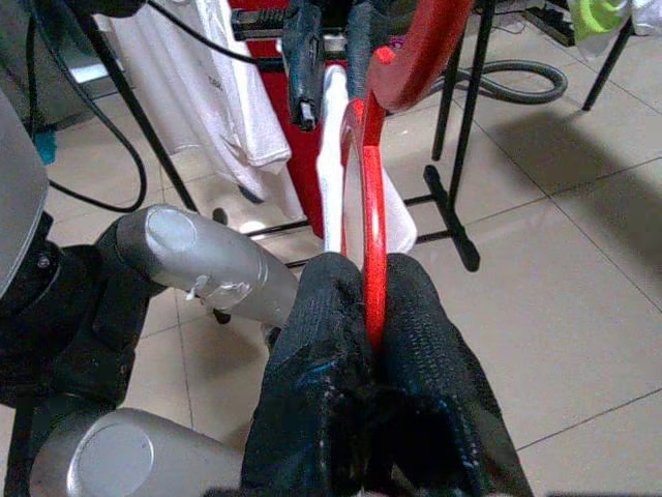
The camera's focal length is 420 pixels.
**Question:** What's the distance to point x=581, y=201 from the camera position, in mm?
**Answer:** 1177 millimeters

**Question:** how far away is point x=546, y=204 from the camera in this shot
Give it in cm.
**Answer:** 118.9 centimeters

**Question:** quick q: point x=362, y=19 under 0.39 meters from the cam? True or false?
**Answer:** true

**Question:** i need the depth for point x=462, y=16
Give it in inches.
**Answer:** 2.1 inches

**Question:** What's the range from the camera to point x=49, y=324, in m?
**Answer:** 0.332 meters

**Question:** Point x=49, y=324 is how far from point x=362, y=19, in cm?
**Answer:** 32.7 centimeters

